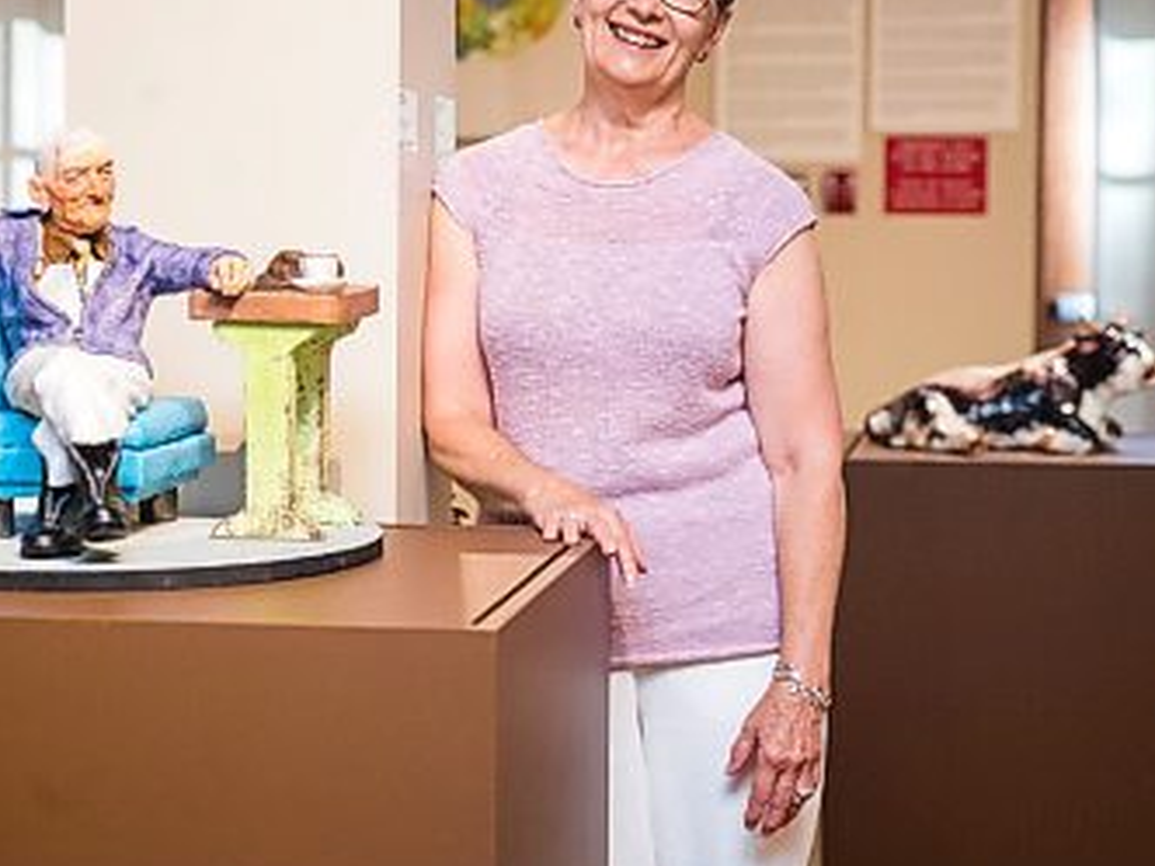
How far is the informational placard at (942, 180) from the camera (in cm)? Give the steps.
Edges: (883, 175), (988, 175)
Physical size ~ 25.8 cm
Apparent size = 988 - 883 = 105 px
Focal length ~ 2410 px
Distance = focal length * physical size / apparent size = 2410 * 25.8 / 105 = 592.2 cm
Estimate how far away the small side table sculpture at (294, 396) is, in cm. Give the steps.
Edges: (283, 287), (283, 540)
Physical size ~ 19.0 cm
Apparent size = 540 - 287 = 253 px
Distance = focal length * physical size / apparent size = 2410 * 19.0 / 253 = 181.0 cm
